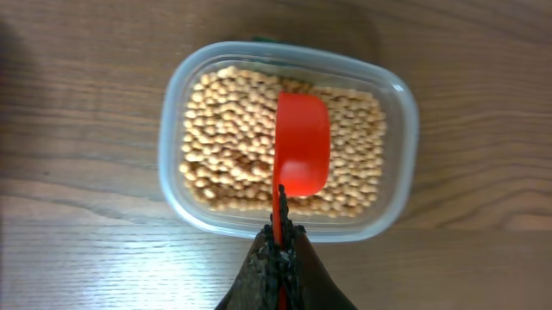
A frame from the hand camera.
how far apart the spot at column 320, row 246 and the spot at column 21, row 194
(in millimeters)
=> 250
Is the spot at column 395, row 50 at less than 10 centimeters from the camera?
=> no
